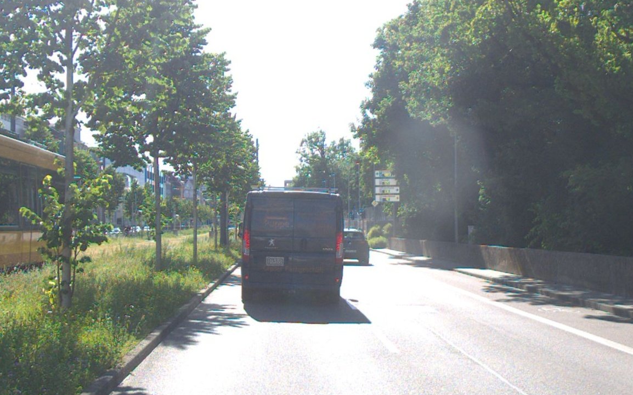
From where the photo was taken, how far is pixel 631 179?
71.3 ft

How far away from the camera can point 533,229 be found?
27347 mm

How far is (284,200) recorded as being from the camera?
55.4 ft

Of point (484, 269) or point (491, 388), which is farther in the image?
point (484, 269)

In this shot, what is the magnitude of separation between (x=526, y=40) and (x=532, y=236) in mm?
7916

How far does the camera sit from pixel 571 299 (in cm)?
1987

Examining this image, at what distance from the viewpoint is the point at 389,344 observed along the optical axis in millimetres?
11703

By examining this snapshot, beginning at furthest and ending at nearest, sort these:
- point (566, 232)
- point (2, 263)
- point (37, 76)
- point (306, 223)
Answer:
point (566, 232)
point (2, 263)
point (306, 223)
point (37, 76)

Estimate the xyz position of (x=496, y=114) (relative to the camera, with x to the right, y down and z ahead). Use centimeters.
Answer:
(622, -274, 3091)

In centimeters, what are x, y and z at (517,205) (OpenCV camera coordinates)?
(714, 29, 3166)

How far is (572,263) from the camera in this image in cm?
2283

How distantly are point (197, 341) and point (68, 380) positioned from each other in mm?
4350

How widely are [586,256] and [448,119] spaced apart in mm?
16042

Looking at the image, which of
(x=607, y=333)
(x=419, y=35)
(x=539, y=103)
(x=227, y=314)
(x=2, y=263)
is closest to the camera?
(x=607, y=333)

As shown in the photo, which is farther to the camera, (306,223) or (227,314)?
(306,223)

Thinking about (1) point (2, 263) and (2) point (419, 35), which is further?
(2) point (419, 35)

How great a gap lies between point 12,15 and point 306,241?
6768 millimetres

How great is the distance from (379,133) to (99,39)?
3442 centimetres

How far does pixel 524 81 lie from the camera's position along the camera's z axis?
32.9 meters

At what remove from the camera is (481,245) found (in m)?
33.1

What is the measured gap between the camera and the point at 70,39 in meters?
12.6

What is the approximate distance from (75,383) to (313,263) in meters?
9.87

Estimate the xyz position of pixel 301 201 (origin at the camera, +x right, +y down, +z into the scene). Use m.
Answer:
(-0.29, 0.08, 16.85)
